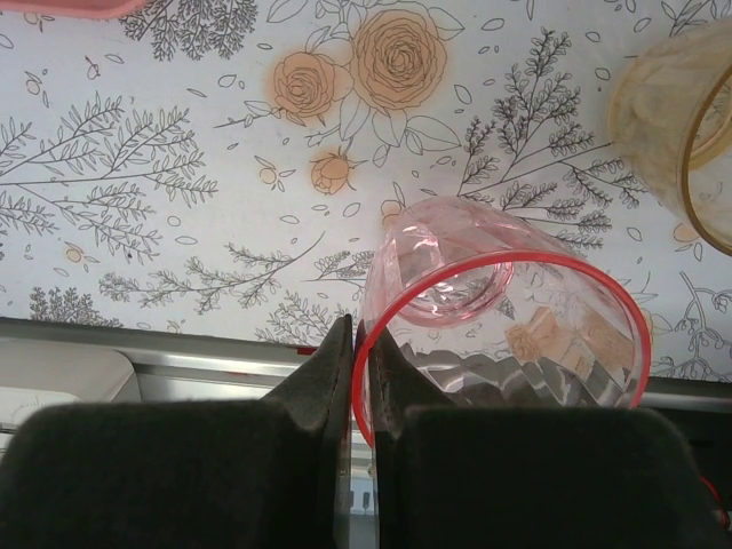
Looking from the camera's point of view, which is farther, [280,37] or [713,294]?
[713,294]

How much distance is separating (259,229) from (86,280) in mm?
105

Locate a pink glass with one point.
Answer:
(458, 286)

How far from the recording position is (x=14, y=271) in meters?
0.244

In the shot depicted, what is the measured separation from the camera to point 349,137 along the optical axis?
0.201 m

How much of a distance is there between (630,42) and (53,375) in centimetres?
31.8

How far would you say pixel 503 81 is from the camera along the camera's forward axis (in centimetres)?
18.7

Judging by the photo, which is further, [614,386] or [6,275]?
[6,275]

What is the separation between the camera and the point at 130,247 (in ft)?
0.764

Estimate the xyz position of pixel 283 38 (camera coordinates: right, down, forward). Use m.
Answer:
(-0.035, -0.097, 0.185)

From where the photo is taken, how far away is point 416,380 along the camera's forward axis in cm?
9.2

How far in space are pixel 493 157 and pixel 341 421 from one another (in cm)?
15.7

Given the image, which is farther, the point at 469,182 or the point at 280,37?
the point at 469,182

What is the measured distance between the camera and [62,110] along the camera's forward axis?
20.3 cm

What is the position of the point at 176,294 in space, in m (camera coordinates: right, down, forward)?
(-0.104, 0.012, 0.244)

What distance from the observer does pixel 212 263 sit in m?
0.234

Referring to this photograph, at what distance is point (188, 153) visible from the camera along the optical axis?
20.9 centimetres

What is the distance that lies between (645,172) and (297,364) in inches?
7.67
